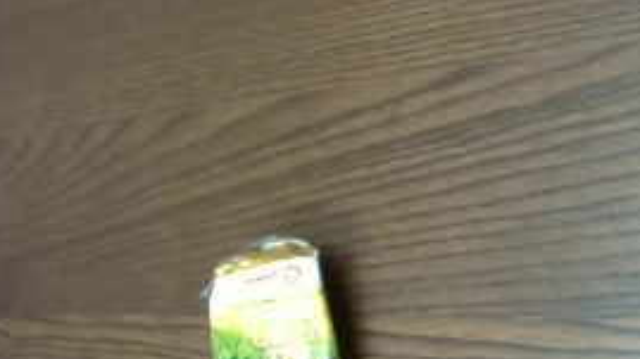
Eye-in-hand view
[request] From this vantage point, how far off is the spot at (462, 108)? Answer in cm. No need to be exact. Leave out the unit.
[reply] 37
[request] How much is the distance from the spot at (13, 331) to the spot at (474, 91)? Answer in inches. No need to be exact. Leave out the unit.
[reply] 14
